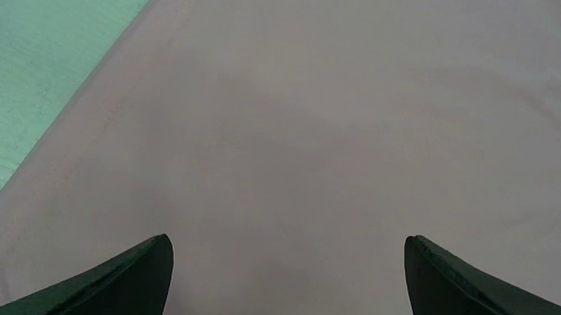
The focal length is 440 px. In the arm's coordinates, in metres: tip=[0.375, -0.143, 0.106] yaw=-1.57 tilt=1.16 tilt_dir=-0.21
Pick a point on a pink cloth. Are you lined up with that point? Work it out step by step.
Pink cloth: pixel (334, 89)
Going straight down, the gripper lands at: (221, 261)
Error right in the image ≈ 0.065 m
Error up in the image ≈ 0.109 m
Image right, in the arm's axes = (cos(yaw), sin(yaw)) = (cos(-1.57), sin(-1.57)) = (0.001, -1.000)
Image up, in the arm's axes = (-sin(yaw), cos(yaw)) = (1.000, 0.001)
Move = error right × image right + error up × image up = 0.065 × (0.001, -1.000) + 0.109 × (1.000, 0.001) = (0.109, -0.065) m
Goal = tip + move = (0.375, -0.143) + (0.109, -0.065) = (0.484, -0.208) m
Distance to move = √(0.109² + (-0.065)²) = 0.127 m
Lined up (within 0.02 m)? 0.127 ≥ 0.02, so no
